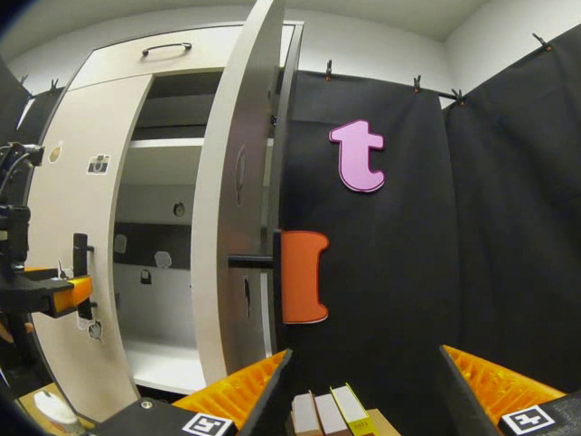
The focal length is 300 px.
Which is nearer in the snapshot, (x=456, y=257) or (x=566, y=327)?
(x=566, y=327)

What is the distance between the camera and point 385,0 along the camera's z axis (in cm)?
169.5

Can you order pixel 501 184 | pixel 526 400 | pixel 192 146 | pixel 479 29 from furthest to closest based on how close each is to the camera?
1. pixel 479 29
2. pixel 501 184
3. pixel 192 146
4. pixel 526 400

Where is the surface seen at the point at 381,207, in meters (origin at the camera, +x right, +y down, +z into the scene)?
(0.330, -0.043, 1.014)

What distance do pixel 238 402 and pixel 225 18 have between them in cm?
250.9

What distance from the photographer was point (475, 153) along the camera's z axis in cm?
102.1

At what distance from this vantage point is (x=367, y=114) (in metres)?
1.108

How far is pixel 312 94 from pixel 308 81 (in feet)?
0.273

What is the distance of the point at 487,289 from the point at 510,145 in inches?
24.81

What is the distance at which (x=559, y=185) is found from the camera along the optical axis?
58.4 centimetres

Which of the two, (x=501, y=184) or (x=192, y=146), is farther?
(x=501, y=184)

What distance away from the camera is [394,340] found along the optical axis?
2.956 feet

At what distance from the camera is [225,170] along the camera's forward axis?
0.580 ft

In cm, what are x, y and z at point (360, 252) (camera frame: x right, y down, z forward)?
(23.7, 13.7, 96.8)

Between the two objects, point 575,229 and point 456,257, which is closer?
point 575,229

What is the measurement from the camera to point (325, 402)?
1.509ft

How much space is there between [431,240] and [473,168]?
16.21 inches

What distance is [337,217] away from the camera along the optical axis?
98.6 centimetres

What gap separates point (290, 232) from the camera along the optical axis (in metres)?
0.930

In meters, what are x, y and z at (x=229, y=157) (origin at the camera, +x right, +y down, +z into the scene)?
(-0.042, -0.044, 0.184)

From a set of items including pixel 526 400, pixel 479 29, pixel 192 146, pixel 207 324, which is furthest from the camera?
pixel 479 29

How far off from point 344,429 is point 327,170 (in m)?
0.890

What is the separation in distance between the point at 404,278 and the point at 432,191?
41.8 centimetres
